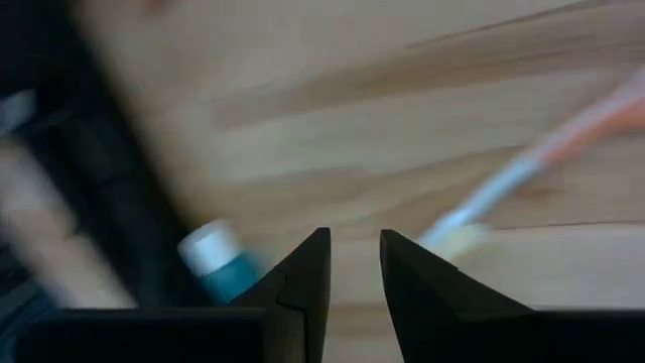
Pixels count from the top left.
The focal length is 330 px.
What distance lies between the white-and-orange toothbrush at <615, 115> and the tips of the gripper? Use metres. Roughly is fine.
Roughly 0.10 m.

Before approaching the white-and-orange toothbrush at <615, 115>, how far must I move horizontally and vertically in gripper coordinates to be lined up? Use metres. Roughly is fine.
Aligning the claw with the white-and-orange toothbrush at <615, 115> in the tool frame takes 0.09 m to the right and 0.04 m up.

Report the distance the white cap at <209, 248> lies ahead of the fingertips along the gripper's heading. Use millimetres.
Still 61 mm.

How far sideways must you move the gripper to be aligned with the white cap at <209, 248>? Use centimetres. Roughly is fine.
Roughly 7 cm to the left for the white cap at <209, 248>.

